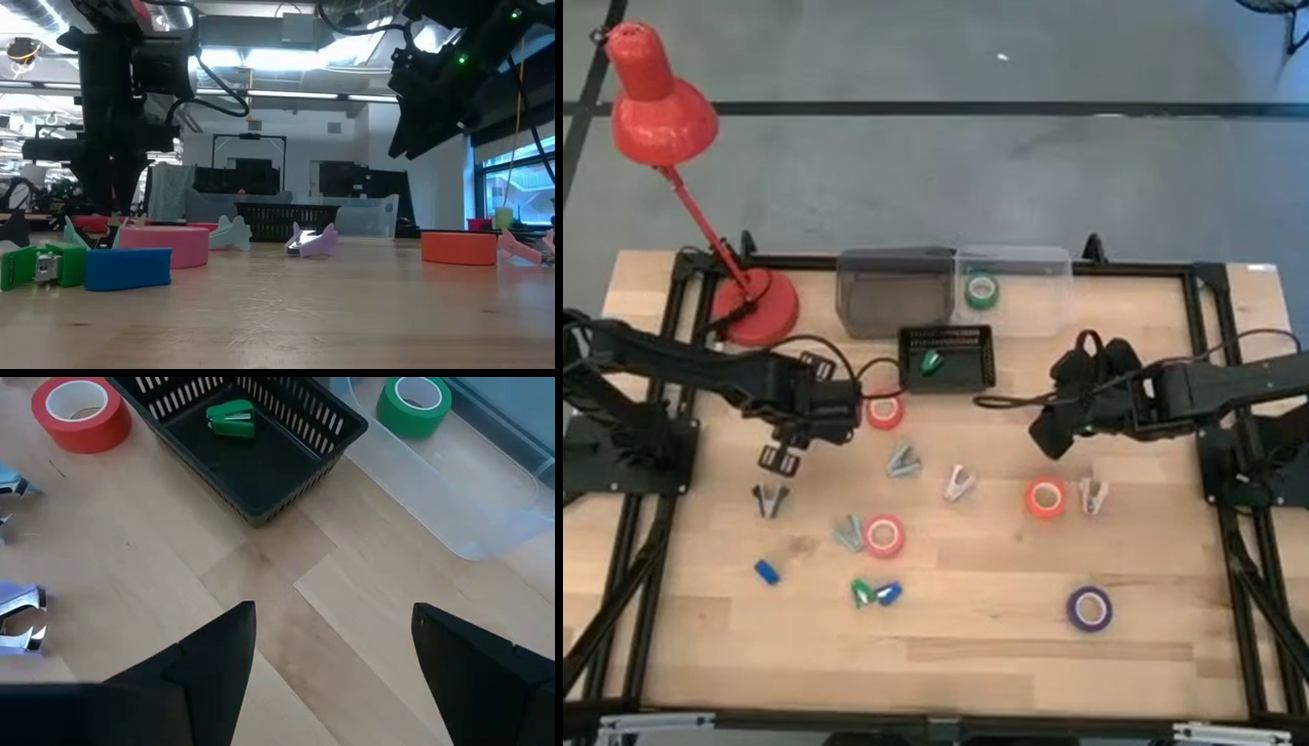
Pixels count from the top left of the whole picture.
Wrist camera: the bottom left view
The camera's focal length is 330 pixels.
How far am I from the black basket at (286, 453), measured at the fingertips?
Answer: Roughly 209 millimeters.
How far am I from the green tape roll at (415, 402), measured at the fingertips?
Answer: Roughly 268 millimeters.
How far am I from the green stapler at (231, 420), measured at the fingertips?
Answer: Roughly 224 millimeters.
